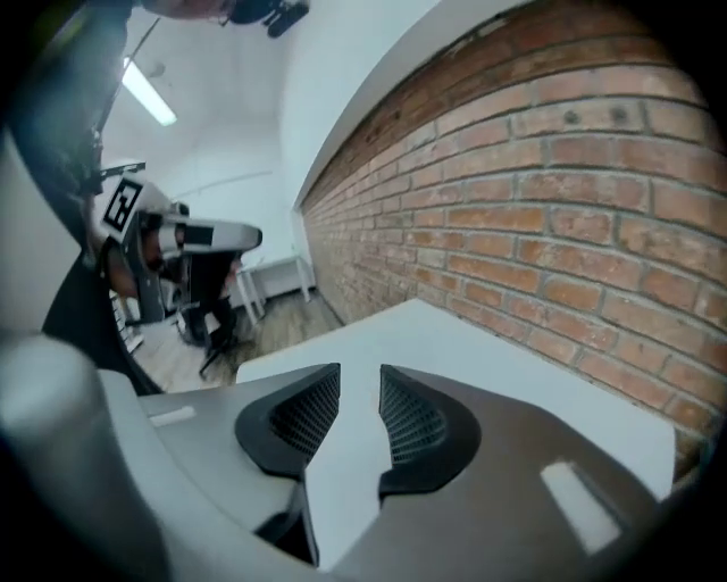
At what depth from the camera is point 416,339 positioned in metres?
0.405

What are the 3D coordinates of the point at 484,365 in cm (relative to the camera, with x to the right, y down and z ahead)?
(24.9, 16.4, 28.8)

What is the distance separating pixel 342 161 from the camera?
2.670 ft

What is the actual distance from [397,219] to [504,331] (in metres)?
0.475

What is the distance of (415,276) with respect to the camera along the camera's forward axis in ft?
1.895

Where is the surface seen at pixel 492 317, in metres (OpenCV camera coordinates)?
(0.314, 0.078, 0.352)

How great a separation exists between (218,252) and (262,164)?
3.121 meters

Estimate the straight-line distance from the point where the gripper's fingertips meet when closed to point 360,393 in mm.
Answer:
234

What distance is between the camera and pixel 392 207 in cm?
57.9

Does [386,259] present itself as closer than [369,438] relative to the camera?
No

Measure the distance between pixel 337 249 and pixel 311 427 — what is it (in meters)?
1.254

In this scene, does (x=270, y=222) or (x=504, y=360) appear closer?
(x=504, y=360)

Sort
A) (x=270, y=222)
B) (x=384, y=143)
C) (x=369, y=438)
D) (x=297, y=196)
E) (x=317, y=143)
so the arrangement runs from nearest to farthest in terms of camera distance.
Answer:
1. (x=369, y=438)
2. (x=384, y=143)
3. (x=317, y=143)
4. (x=297, y=196)
5. (x=270, y=222)

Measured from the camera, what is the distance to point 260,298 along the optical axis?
104.63 inches

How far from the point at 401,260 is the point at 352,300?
731mm

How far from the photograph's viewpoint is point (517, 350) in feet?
0.954

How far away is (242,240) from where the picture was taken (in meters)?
0.145

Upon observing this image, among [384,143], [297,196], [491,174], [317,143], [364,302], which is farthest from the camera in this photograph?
[297,196]

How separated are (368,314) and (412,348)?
692mm

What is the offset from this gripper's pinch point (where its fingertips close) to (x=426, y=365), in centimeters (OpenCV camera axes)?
(14.0, 11.4, 21.8)

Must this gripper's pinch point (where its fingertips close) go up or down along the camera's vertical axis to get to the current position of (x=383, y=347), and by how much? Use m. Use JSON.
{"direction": "down", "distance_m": 0.097}

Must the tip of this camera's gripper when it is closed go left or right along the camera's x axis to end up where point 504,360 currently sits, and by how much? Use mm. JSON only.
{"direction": "right", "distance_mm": 305}

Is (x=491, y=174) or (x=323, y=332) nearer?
(x=491, y=174)

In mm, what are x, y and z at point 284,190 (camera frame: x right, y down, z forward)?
(-1266, -1539, 2415)

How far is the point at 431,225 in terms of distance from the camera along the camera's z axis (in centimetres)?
45.3

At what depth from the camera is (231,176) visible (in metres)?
2.001

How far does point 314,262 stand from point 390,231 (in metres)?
1.990
